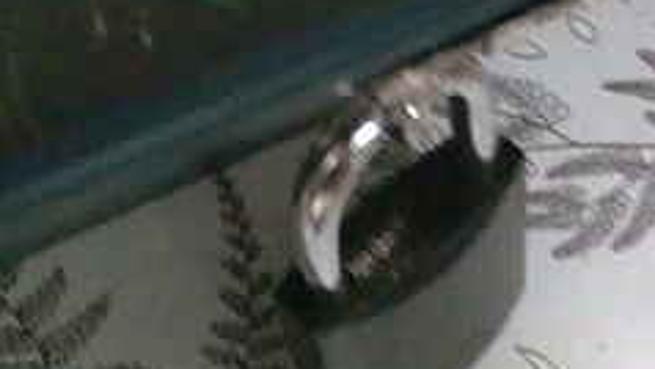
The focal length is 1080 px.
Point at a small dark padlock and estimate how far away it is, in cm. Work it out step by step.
Location: (400, 293)
Edge pixels: (280, 307), (524, 205)
Span in the image = sqrt((524 - 280)**2 + (307 - 205)**2) = 264 px
Actual span ~ 3.0 cm
Depth = focal length * actual span / span in the image = 1080 * 3.0 / 264 = 12.3 cm
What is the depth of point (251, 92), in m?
0.061
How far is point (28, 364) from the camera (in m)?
0.127
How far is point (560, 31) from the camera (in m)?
0.154
